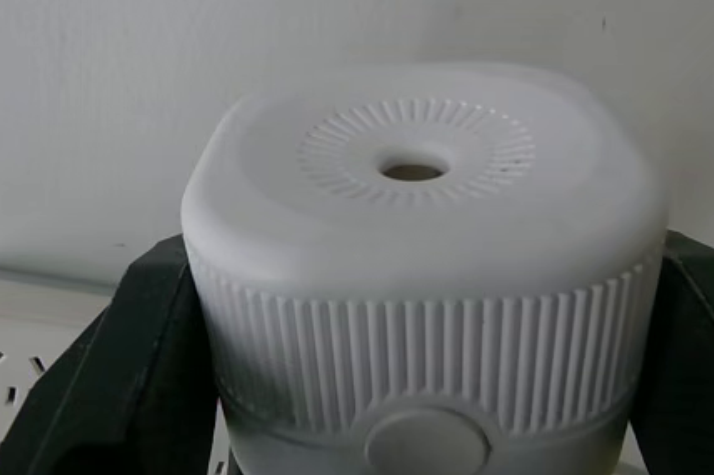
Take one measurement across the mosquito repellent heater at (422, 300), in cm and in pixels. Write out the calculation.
Physical size ≈ 5.0 cm
Opposite edges: (201, 300), (653, 300)
Apparent size = 653 − 201 = 452 px
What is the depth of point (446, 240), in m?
0.063
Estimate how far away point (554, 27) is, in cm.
23.6
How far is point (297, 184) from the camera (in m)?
0.075
